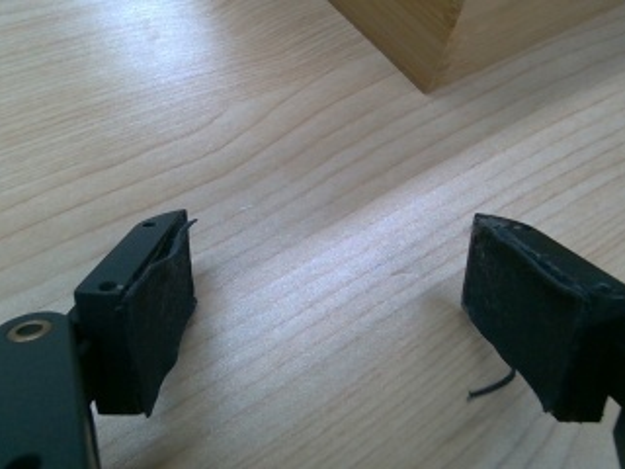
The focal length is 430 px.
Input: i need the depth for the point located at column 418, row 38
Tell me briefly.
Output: Depth: 5.3 inches.
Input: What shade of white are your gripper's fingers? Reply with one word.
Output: Black
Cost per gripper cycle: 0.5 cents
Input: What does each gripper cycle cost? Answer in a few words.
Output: 0.5 cents
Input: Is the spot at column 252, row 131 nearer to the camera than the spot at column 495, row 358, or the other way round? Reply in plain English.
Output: The spot at column 495, row 358, by the look of it.
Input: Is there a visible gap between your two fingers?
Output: Yes, the fingers are apart with an open gap between them.
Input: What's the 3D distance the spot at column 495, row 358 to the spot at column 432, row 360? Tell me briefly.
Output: ~0.6 inches
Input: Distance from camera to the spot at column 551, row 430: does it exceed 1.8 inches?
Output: Yes.
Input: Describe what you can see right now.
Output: My two gripper fingers are open above a pale surface with a wood grain pattern, and nothing is between them. The corner of a wooden object shows at the top of the view. A short dark strand sticks out beside the right finger.
